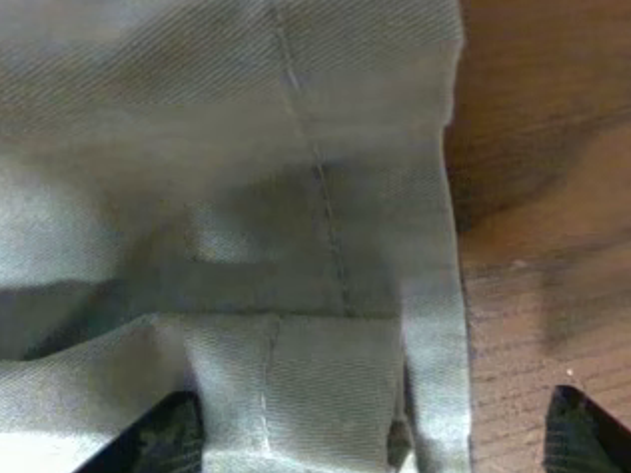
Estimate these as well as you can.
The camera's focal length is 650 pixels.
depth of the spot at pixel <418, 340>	4.1 in
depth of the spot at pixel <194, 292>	3.8 in
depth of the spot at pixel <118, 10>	2.9 in
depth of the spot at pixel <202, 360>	3.8 in
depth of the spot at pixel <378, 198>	3.6 in
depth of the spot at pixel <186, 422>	3.6 in
